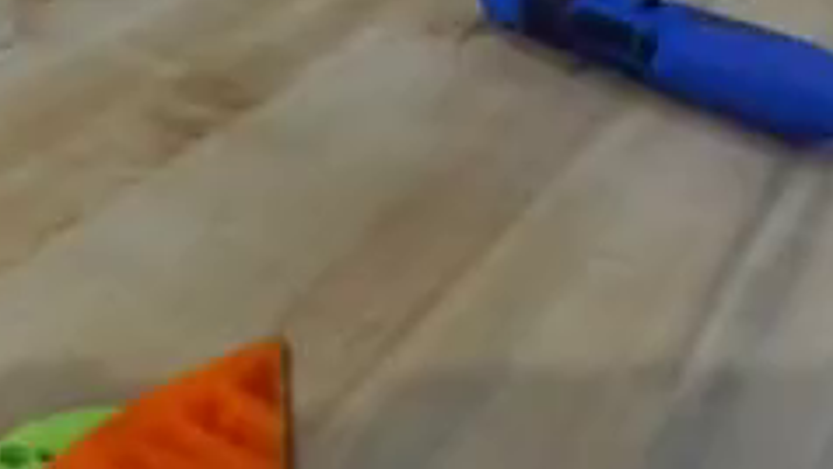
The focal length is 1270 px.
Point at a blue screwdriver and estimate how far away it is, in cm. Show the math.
Position in the image: (722, 64)
Endpoints: (677, 94), (709, 13)
Size in the image = √((709 − 677)² + (94 − 13)²) = 87 px
Actual size ≈ 4.2 cm
Depth = focal length × actual size ÷ size in the image = 1270 × 4.2 ÷ 87 = 61.3 cm
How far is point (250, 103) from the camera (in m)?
0.592
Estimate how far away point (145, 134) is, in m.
0.557
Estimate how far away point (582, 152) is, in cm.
59.2
